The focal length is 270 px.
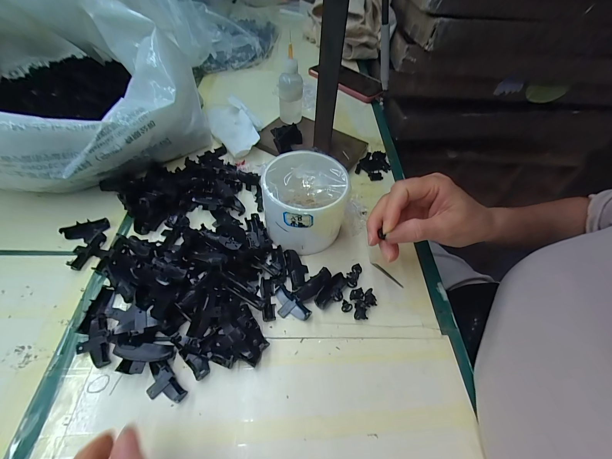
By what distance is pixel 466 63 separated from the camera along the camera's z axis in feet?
1.772

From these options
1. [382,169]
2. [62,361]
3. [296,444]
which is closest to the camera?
[296,444]

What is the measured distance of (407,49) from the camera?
0.535 metres

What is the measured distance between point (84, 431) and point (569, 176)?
1080mm

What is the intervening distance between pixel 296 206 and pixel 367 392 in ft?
0.539

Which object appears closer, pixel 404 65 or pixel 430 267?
pixel 430 267

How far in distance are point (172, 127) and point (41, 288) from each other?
20.7cm

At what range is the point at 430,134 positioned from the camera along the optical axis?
609 millimetres

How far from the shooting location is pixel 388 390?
0.712 feet

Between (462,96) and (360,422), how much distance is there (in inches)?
26.24

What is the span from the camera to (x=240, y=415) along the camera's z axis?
0.661 ft

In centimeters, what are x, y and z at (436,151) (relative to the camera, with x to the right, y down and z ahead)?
(32.5, -19.5, 66.5)

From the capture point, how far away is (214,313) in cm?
22.7

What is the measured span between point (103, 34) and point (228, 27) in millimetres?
309

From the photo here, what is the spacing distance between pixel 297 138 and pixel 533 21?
1.712 ft

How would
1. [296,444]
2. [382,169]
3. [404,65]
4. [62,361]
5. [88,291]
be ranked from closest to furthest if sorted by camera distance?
[296,444] → [62,361] → [88,291] → [382,169] → [404,65]

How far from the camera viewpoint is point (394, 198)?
233mm

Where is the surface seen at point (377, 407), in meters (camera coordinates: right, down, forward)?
(0.056, 0.139, 0.209)

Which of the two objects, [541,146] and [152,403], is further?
[541,146]

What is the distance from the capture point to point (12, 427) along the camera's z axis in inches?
7.50

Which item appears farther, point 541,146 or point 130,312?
point 541,146

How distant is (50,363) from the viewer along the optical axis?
0.704ft

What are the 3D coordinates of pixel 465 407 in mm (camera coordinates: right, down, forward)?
(125, 140, 209)
